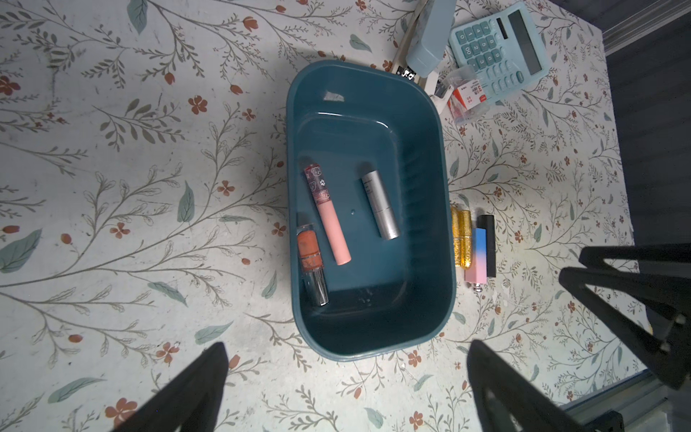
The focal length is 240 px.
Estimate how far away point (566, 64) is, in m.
0.50
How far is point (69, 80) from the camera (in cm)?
19.9
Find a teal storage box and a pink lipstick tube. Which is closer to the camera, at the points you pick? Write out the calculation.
Teal storage box: pixel (363, 119), depth ≈ 29.2 cm
Pink lipstick tube: pixel (313, 171), depth ≈ 24.7 cm
Comparison: 24.7 < 29.2
Closer: pink lipstick tube
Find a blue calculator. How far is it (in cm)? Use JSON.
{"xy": [497, 44], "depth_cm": 38.2}
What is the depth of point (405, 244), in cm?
29.6
